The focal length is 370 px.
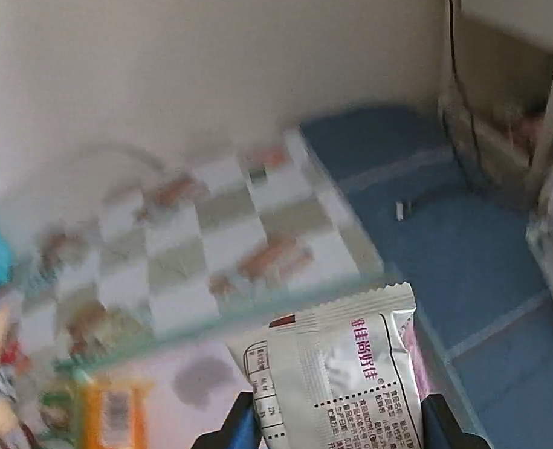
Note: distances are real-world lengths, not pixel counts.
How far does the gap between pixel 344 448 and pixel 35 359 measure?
0.386 meters

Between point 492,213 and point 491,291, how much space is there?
0.341 ft

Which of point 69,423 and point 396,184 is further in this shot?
point 396,184

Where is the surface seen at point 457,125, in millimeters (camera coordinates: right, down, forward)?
(249, -153, 476)

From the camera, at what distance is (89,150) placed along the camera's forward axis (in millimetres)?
460

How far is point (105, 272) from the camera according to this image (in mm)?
397

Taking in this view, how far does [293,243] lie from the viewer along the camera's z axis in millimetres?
364

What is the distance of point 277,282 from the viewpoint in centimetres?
33.5

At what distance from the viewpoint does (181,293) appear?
0.349m

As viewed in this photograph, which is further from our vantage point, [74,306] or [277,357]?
[74,306]

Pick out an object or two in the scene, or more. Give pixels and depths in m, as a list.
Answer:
- orange packet (116,424): 0.225 m

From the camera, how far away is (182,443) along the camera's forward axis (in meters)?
0.244

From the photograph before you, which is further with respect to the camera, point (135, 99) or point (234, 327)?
point (135, 99)

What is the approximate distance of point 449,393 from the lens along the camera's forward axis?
20.9 centimetres

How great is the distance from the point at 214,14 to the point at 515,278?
1.464 ft

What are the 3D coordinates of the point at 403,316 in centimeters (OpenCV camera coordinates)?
(4.2, 3.0, 11.4)

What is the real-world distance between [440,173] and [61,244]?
1.632 ft

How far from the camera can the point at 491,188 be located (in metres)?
0.376
